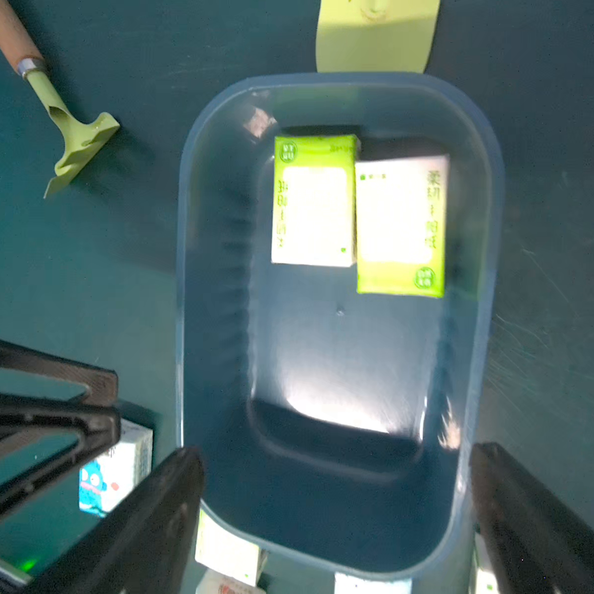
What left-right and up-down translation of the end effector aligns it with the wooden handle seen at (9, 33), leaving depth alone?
24.8 cm left and 13.2 cm up

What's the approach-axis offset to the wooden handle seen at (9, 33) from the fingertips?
24.1 cm

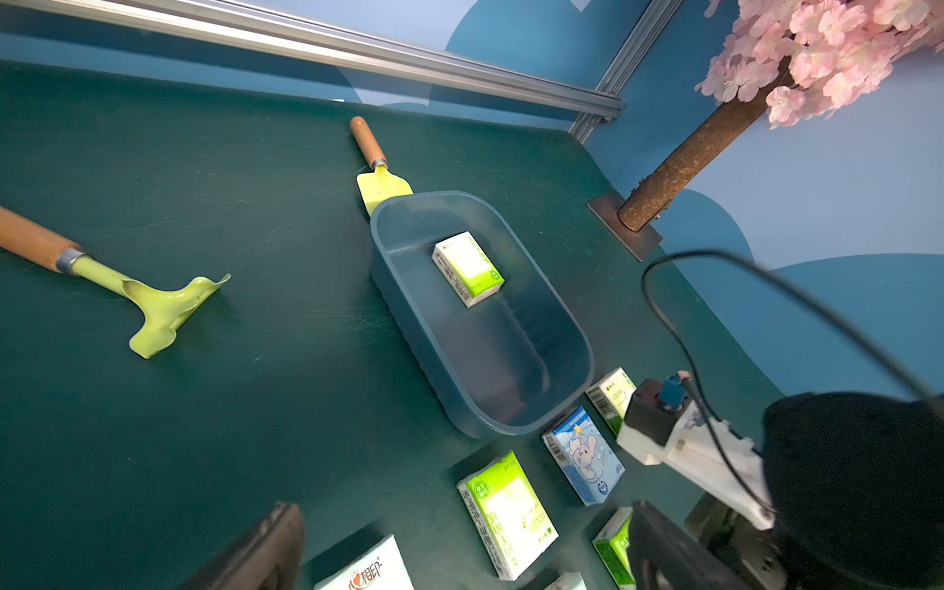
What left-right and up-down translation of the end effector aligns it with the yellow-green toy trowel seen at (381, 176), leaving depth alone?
10.1 cm left and 4.9 cm up

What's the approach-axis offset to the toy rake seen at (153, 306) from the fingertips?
15.2 cm

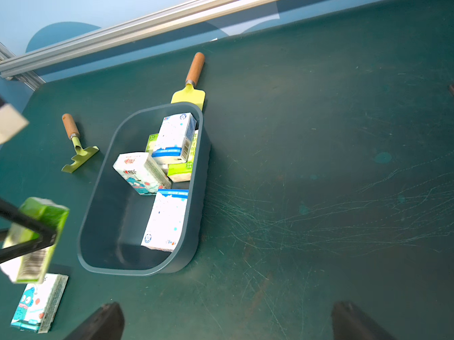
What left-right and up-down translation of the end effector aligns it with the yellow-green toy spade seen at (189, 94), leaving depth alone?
6.8 cm left and 4.7 cm up

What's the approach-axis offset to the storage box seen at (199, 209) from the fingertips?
21.5 cm

